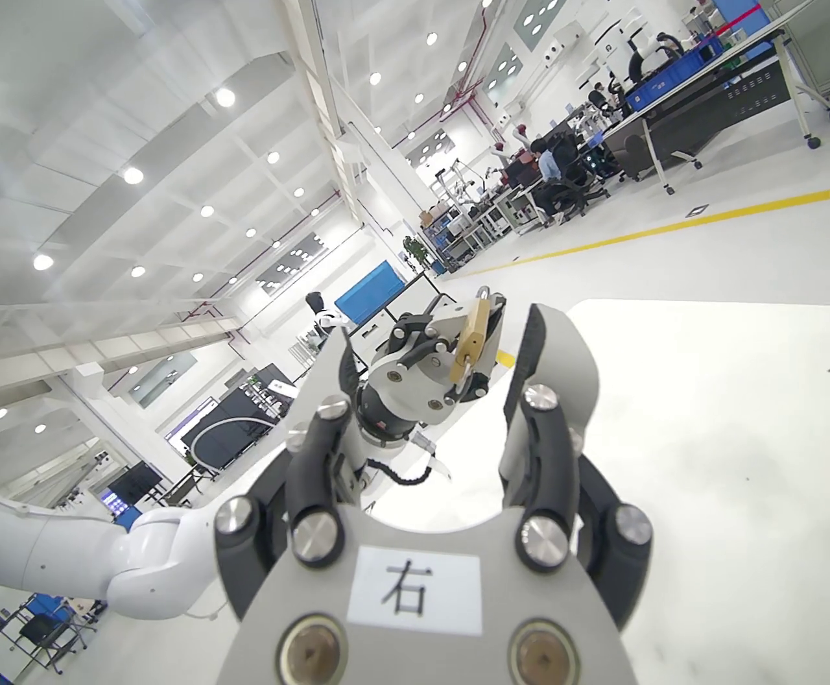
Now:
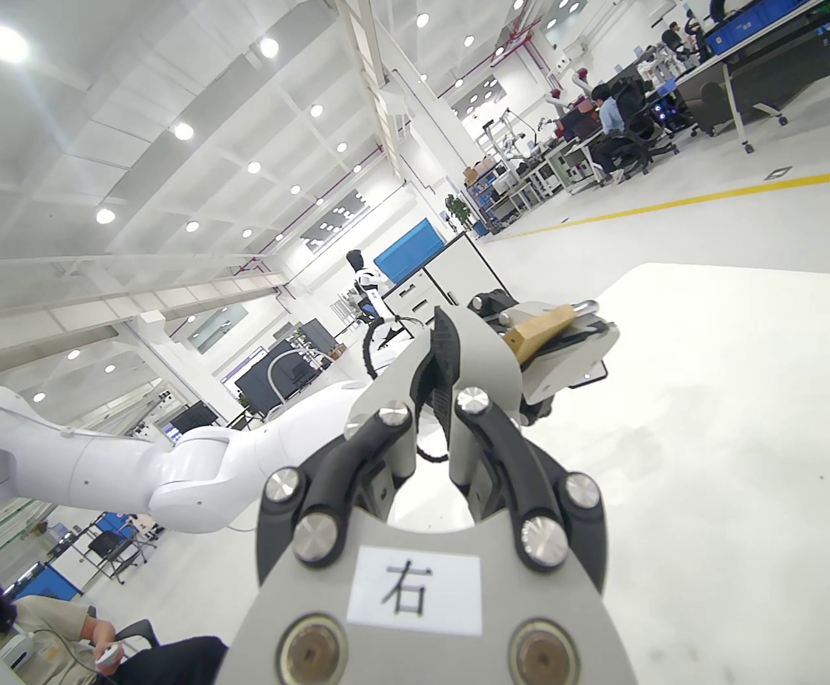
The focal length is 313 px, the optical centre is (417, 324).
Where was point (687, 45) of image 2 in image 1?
[610, 103]
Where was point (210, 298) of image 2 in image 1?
[155, 347]
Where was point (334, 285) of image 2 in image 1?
[292, 327]
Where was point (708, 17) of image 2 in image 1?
[628, 78]
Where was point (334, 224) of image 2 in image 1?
[291, 266]
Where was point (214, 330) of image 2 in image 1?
[159, 381]
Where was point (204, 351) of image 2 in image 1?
[147, 405]
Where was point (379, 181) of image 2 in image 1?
[336, 224]
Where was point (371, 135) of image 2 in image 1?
[328, 181]
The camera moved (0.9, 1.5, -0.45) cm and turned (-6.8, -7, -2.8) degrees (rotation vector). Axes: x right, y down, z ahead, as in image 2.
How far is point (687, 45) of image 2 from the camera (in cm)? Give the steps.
In image 1: (610, 103)
Lens distortion: too large to triangulate
Depth by eye: about 323.9 cm
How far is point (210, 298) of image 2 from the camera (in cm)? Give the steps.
In image 1: (155, 347)
Lens distortion: too large to triangulate
Depth by eye: about 617.0 cm
